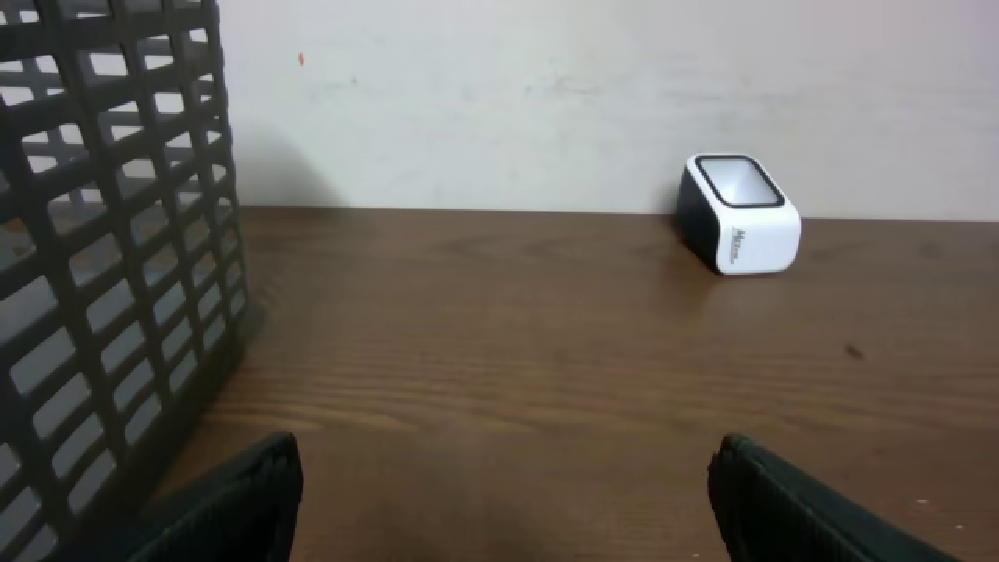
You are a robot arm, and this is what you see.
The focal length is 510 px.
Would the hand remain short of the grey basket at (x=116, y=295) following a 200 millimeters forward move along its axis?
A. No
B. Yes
A. No
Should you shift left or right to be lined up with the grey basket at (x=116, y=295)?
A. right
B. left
B. left
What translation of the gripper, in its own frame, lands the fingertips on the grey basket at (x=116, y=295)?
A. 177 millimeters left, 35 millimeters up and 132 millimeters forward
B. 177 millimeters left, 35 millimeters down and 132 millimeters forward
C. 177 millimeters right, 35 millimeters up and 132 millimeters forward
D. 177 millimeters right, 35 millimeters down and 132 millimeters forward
B. 177 millimeters left, 35 millimeters down and 132 millimeters forward
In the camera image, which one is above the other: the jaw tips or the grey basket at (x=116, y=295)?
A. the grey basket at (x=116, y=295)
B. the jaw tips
A. the grey basket at (x=116, y=295)
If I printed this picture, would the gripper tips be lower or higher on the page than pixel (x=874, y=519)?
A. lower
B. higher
B. higher
